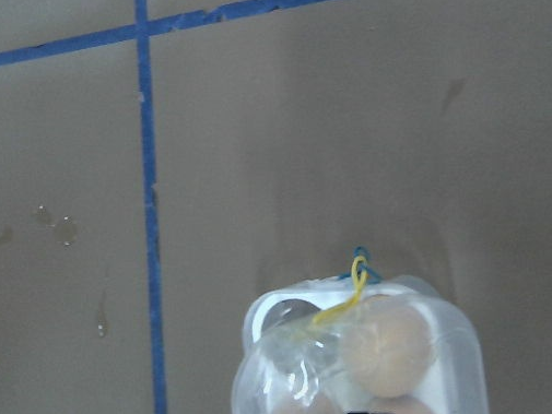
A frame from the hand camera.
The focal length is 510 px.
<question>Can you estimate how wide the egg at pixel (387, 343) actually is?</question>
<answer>Around 38 mm</answer>
